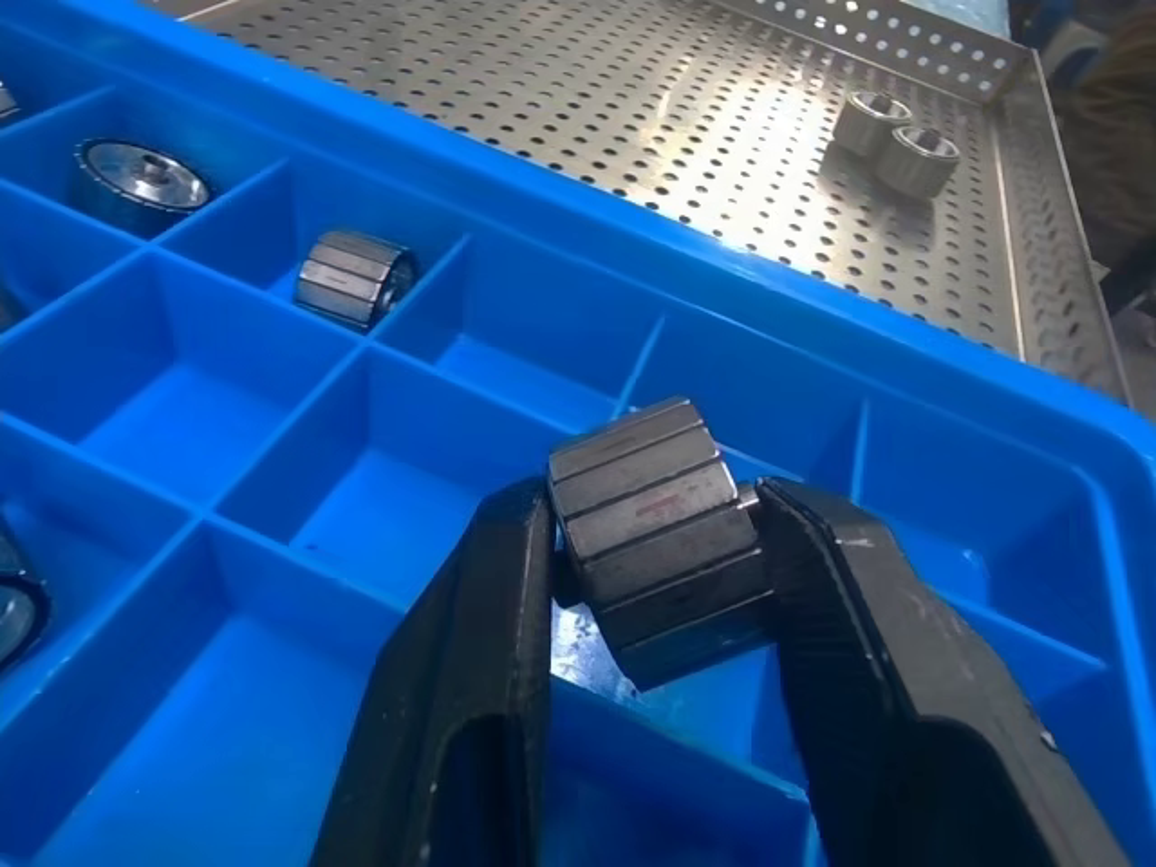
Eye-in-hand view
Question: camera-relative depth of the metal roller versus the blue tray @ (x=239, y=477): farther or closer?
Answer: Farther.

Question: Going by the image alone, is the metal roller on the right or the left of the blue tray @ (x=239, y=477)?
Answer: Right.

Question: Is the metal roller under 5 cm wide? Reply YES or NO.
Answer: YES.

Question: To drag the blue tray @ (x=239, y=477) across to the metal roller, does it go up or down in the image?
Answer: Up.

